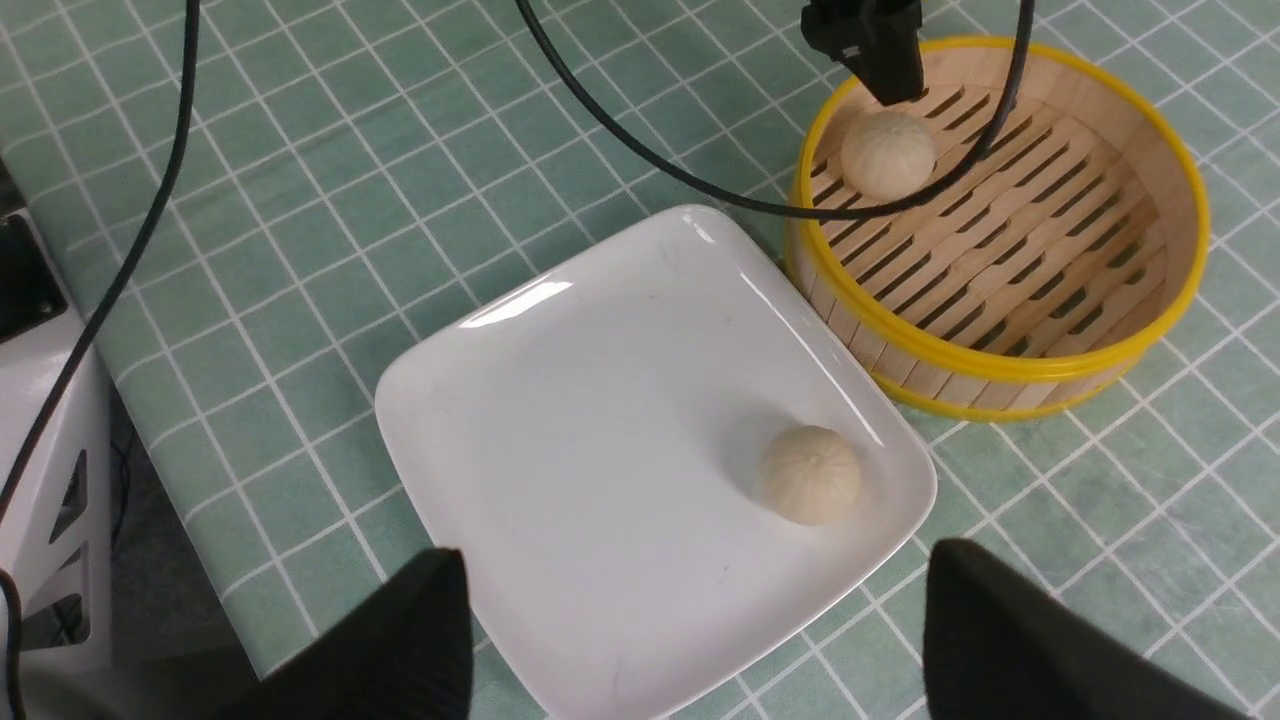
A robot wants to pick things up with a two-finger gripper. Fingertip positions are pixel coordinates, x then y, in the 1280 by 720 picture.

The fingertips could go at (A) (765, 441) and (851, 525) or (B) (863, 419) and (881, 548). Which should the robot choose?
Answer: A

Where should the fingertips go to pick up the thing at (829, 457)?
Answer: [[745, 453], [870, 512]]

